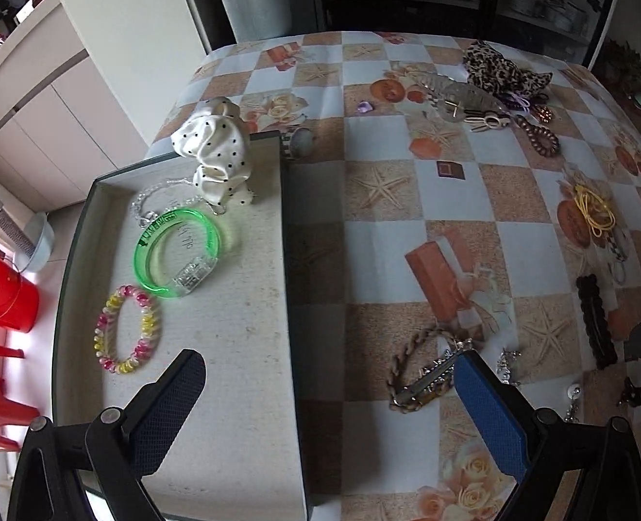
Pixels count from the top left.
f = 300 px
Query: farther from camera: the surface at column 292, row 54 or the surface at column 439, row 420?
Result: the surface at column 292, row 54
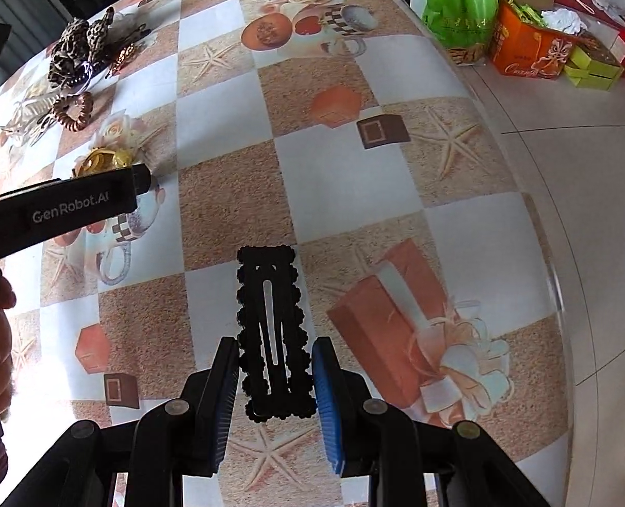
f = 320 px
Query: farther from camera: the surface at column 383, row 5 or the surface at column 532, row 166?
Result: the surface at column 532, row 166
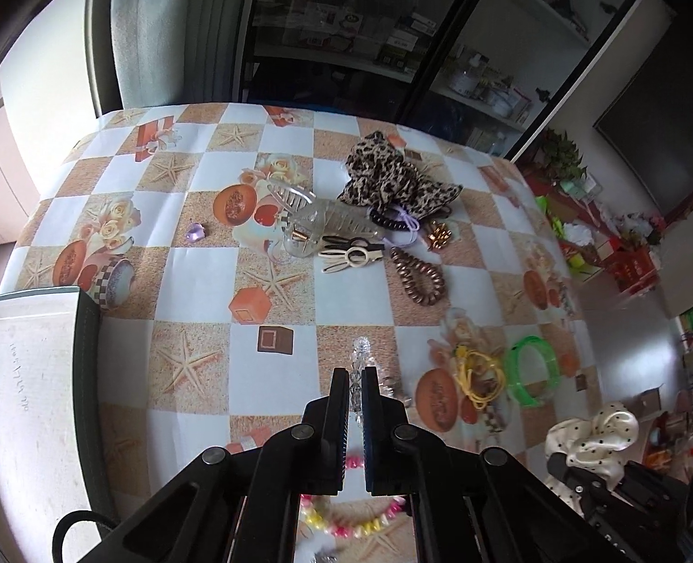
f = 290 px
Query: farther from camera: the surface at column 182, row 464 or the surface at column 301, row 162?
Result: the surface at column 301, row 162
